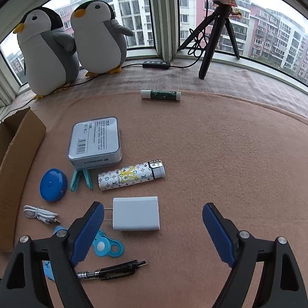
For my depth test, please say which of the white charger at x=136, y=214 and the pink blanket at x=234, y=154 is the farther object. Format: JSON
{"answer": "pink blanket"}
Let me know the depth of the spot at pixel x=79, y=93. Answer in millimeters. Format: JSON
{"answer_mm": 301}
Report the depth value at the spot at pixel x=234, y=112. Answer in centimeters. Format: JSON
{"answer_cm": 22.6}
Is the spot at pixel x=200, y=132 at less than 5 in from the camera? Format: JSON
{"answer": false}
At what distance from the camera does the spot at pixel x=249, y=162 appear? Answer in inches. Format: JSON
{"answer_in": 6.9}
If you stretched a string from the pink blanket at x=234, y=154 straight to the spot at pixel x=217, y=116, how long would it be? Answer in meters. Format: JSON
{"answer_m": 0.073}
